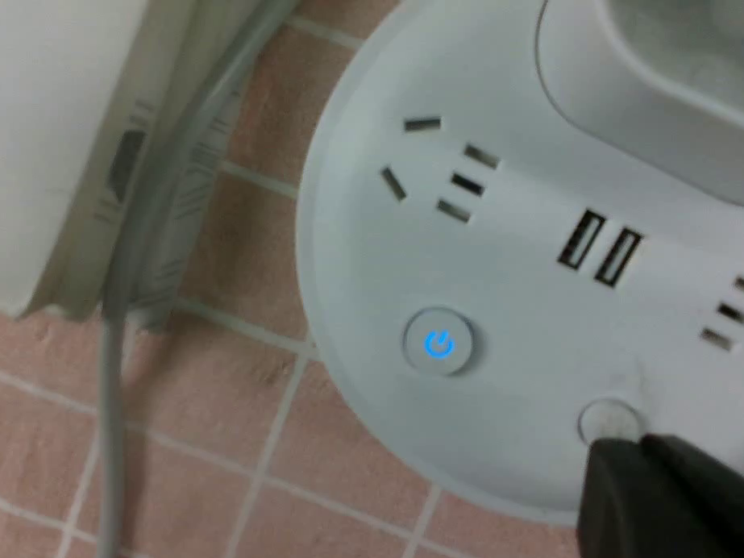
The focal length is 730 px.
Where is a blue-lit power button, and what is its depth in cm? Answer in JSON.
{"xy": [438, 333], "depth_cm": 16.0}
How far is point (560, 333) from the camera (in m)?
0.159
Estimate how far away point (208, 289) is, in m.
0.192
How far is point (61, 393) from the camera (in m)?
0.202
